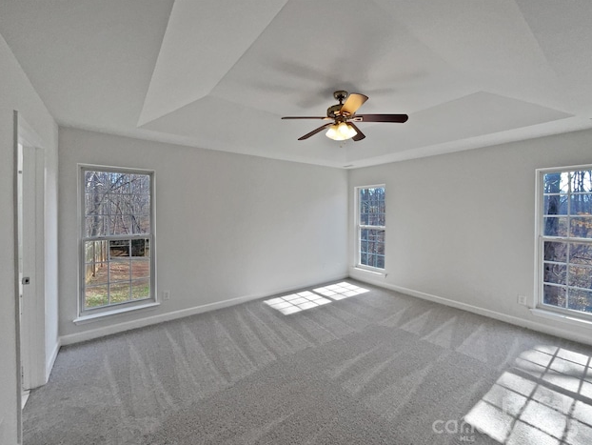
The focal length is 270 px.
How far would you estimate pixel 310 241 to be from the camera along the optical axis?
16.9ft

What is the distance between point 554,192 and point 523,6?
8.97 feet

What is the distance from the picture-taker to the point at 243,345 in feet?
9.61

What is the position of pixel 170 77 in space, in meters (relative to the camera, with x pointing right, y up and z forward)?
(-1.06, 1.22, 2.25)

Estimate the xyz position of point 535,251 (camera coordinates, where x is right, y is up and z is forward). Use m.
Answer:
(3.02, -0.36, 3.37)

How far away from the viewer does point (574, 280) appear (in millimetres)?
3178

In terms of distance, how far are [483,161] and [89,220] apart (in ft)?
17.0

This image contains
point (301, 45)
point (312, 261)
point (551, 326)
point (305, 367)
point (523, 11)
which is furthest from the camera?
point (312, 261)

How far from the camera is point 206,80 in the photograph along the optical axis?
98.4 inches

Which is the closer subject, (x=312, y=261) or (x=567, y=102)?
(x=567, y=102)

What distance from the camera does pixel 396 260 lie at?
4.92m

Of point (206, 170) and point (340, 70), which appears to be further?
point (206, 170)

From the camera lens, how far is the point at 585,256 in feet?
10.2

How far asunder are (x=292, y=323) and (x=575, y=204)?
3691 mm

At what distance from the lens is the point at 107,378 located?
235 centimetres

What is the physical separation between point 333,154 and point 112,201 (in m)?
3.42

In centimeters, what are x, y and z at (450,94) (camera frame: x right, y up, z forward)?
(164, 135, 283)

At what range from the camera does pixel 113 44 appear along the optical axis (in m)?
1.74

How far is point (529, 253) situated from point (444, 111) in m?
2.13

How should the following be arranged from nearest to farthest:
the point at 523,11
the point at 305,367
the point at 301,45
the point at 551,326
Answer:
the point at 523,11 → the point at 301,45 → the point at 305,367 → the point at 551,326

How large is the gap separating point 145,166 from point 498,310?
5.08 metres

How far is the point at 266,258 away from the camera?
14.9 ft

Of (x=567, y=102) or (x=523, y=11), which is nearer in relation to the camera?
(x=523, y=11)
